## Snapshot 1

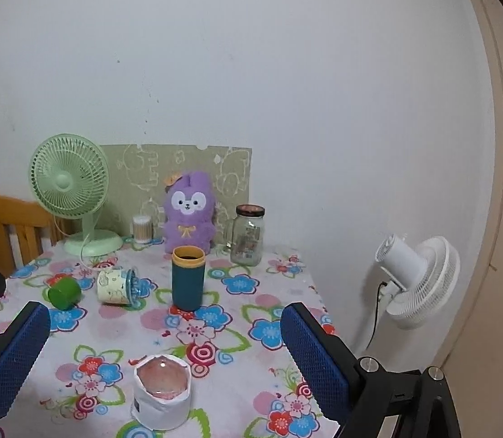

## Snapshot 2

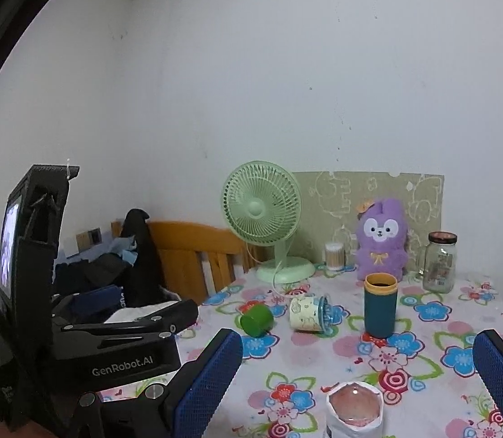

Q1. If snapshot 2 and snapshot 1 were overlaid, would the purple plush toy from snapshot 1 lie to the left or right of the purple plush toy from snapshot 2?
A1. Left

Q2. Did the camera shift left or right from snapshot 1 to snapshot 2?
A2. Left

